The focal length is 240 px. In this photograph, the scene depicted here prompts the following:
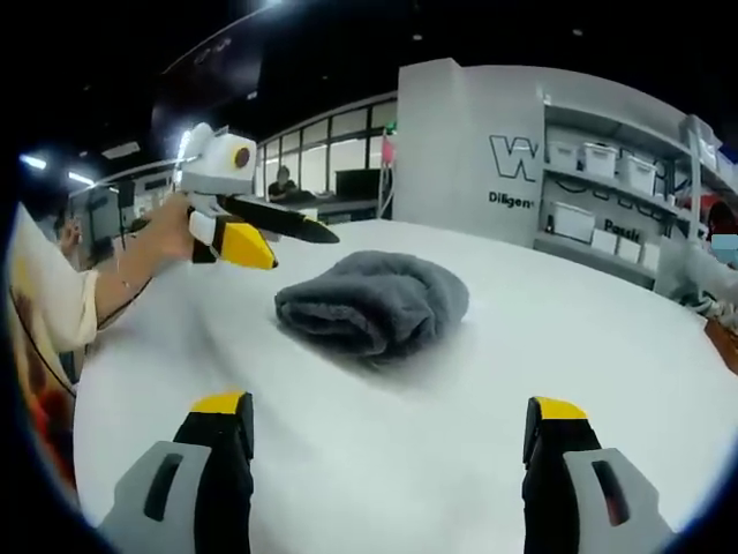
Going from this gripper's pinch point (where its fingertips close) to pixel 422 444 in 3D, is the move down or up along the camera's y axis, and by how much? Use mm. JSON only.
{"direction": "down", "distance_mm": 63}

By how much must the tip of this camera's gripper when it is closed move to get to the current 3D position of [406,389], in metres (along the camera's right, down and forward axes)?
(0.011, 0.038, 0.083)

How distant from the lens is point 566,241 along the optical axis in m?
1.504

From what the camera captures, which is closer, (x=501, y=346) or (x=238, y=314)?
(x=501, y=346)

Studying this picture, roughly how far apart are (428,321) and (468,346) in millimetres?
92

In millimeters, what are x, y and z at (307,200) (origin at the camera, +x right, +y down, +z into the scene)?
(-852, -993, 2552)

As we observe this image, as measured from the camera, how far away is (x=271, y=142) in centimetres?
490.2

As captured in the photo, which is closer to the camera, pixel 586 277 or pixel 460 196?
pixel 586 277

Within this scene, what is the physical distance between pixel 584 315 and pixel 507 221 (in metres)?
2.237

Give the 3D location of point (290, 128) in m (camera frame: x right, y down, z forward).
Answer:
(-2.017, -3.470, 4.219)

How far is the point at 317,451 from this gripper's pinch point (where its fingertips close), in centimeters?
8.8

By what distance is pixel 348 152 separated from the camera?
3758mm

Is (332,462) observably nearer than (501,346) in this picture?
Yes

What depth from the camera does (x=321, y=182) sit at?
4.336 m

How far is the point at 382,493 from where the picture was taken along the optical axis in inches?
4.59

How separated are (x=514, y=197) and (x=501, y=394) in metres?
2.488

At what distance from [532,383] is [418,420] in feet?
0.427

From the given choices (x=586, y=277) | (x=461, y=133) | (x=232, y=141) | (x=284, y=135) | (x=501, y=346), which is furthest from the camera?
(x=284, y=135)

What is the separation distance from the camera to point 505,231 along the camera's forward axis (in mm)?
2278

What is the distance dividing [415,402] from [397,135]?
3041 millimetres

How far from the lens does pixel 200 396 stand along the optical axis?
168 millimetres

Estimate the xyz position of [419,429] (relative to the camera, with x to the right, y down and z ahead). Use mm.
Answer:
(29, 112, 168)

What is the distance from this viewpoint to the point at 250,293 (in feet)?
1.248

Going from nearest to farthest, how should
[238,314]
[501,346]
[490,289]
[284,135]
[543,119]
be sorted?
[501,346], [238,314], [490,289], [543,119], [284,135]

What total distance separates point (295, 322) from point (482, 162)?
2.611m

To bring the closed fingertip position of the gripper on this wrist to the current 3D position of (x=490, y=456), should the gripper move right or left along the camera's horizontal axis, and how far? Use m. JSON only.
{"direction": "right", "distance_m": 0.070}

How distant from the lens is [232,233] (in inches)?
5.43
